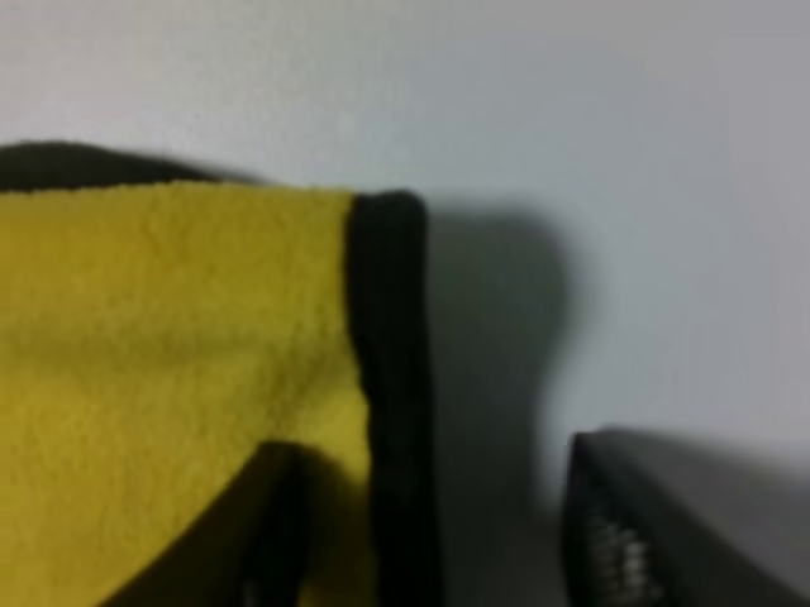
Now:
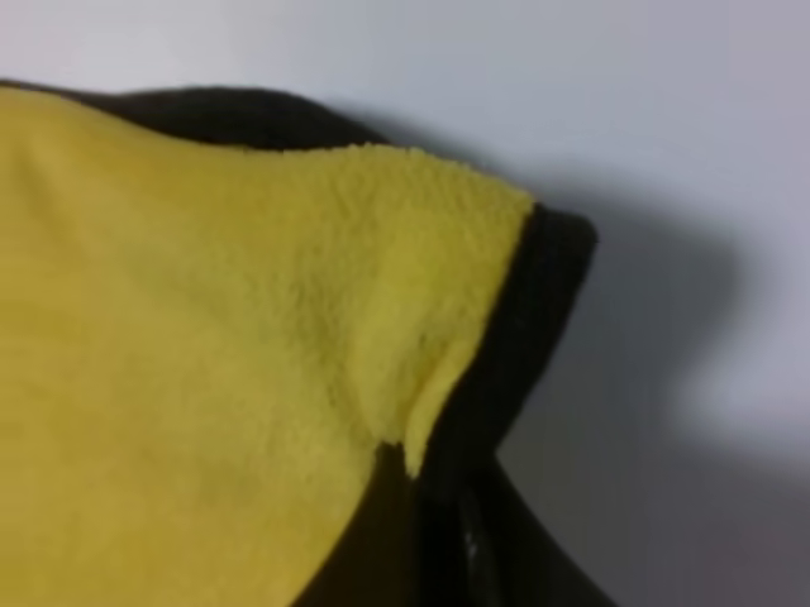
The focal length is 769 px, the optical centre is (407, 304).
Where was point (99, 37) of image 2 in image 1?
out of view
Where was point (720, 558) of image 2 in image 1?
out of view
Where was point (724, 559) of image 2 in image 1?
out of view
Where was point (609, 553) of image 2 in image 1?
out of view
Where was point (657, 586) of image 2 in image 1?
out of view
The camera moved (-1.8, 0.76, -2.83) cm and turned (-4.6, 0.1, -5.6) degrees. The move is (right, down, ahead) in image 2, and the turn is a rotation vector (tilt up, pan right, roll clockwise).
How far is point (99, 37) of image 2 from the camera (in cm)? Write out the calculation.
In image 1: out of view, so can't triangulate
Estimated depth ≈ 14.7 cm
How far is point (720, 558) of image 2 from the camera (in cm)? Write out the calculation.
In image 1: out of view, so can't triangulate
Estimated depth ≈ 14.1 cm
